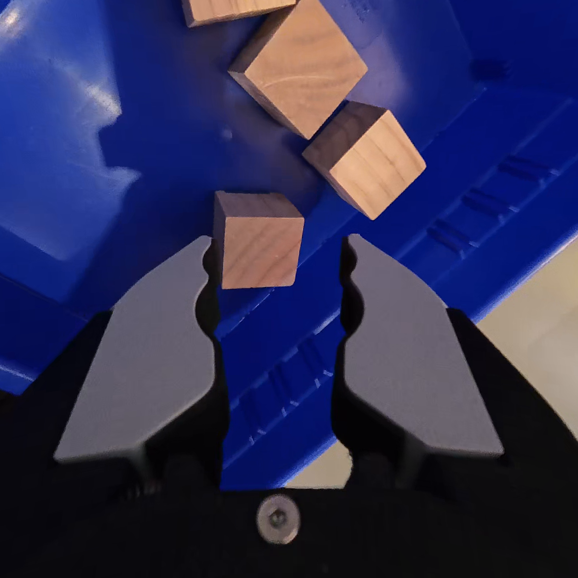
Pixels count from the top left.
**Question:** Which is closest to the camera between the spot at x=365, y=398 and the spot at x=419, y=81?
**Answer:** The spot at x=365, y=398

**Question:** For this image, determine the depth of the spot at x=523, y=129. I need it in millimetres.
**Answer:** About 185 millimetres

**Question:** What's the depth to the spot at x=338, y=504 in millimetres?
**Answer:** About 54 millimetres

